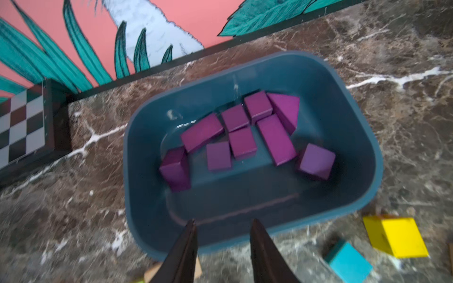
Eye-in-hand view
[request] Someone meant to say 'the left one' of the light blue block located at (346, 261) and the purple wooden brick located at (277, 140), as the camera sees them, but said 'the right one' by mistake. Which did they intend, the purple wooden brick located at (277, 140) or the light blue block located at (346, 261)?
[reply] the purple wooden brick
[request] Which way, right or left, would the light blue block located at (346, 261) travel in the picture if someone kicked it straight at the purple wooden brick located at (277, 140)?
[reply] left
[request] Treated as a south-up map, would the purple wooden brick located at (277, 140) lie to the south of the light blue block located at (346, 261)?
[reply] yes
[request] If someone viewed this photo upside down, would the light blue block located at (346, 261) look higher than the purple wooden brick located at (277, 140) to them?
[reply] yes
